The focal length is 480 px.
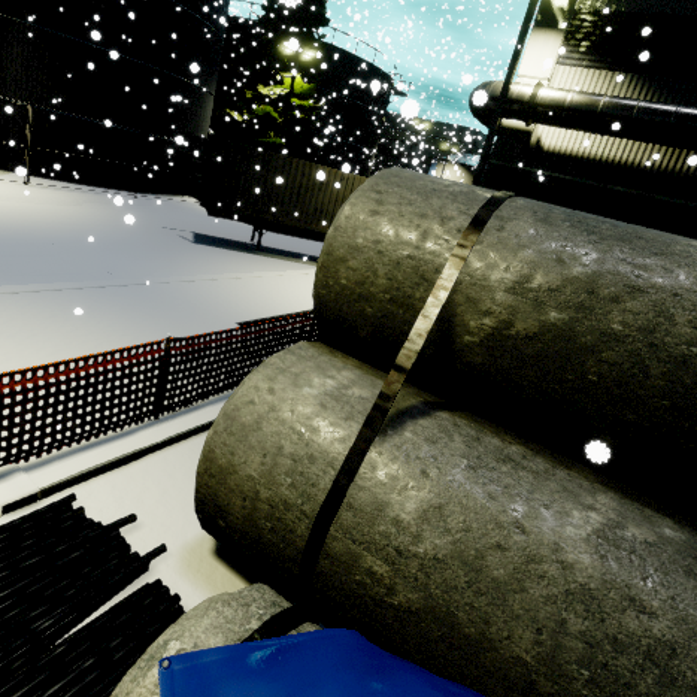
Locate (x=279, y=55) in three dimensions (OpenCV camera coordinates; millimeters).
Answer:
(-4323, -18395, 28874)

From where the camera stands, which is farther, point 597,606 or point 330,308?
point 330,308

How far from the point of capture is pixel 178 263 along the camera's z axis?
13959 millimetres

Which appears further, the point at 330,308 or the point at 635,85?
the point at 635,85

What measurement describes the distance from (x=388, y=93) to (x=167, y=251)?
107 ft

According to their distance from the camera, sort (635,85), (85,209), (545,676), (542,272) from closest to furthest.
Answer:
(545,676) < (542,272) < (635,85) < (85,209)

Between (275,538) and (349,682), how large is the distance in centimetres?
219

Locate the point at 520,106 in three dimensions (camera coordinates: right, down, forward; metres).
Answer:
(4.81, -6.80, 13.00)

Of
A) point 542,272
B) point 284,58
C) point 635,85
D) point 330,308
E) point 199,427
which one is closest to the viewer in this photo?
point 542,272

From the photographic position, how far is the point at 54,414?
4.70 m

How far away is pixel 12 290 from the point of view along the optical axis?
27.5 ft

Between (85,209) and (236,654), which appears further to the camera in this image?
(85,209)

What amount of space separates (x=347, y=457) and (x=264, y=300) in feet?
28.7

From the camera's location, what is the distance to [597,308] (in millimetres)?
3297

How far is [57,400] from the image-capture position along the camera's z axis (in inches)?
183

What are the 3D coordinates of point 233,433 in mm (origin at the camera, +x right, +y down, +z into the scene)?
(-915, 667, 3845)

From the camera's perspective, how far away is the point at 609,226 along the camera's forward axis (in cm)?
367

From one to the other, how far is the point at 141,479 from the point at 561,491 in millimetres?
4090

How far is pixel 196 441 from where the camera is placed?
600 cm

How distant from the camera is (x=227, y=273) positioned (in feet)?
42.9

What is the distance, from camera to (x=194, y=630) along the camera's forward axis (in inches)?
71.0

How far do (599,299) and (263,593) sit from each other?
110 inches

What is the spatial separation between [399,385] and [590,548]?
1.54 metres
